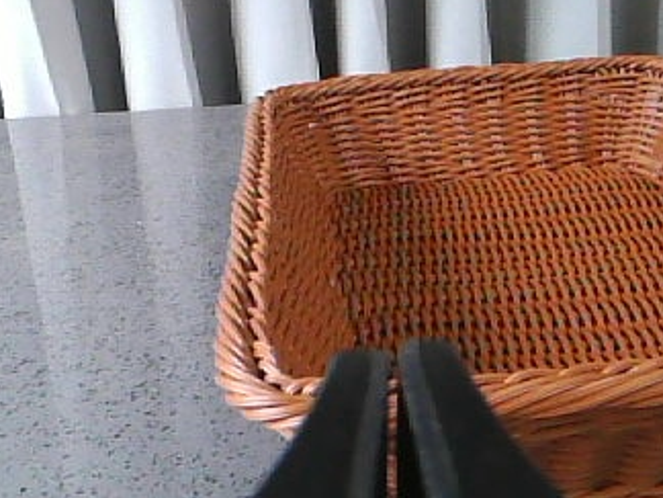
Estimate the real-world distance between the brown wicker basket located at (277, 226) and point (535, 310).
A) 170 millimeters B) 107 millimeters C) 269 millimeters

B

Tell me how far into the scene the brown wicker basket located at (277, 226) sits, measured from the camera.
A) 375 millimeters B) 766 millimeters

A

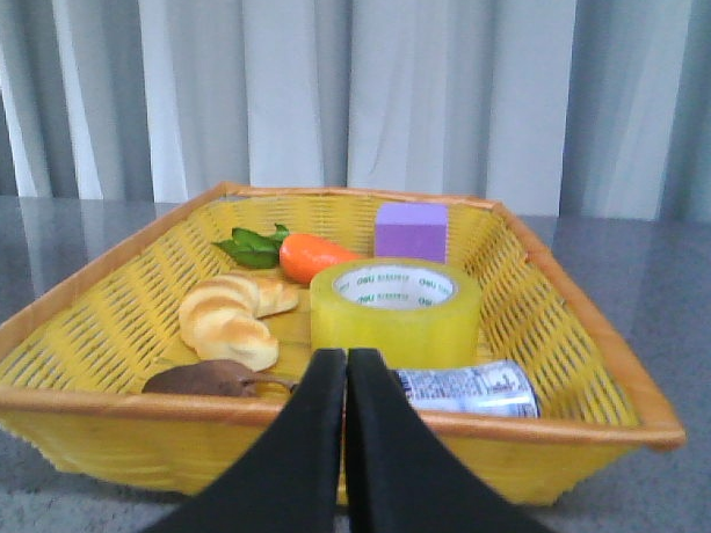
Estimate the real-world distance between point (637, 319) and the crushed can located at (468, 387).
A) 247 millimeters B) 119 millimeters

A

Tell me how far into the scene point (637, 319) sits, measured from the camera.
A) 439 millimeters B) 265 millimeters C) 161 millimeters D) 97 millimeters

A

